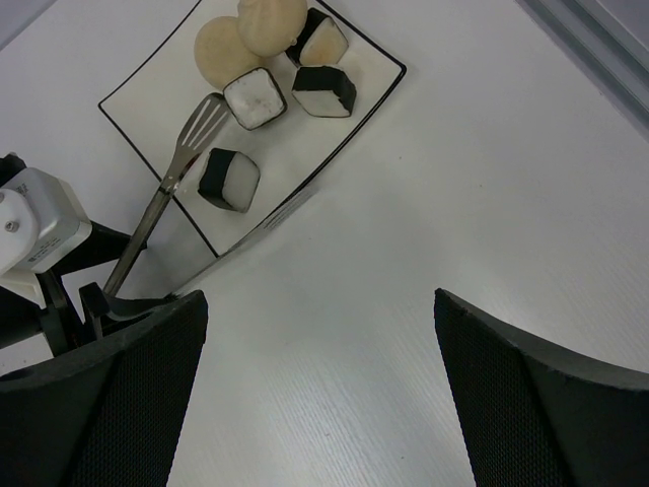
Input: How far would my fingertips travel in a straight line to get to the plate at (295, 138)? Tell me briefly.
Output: Roughly 227mm.
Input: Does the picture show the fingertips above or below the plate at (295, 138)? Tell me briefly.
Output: In the picture, the fingertips are below the plate at (295, 138).
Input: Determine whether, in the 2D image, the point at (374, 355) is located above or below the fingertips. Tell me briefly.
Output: The point at (374, 355) appears below the fingertips in the 2D image.
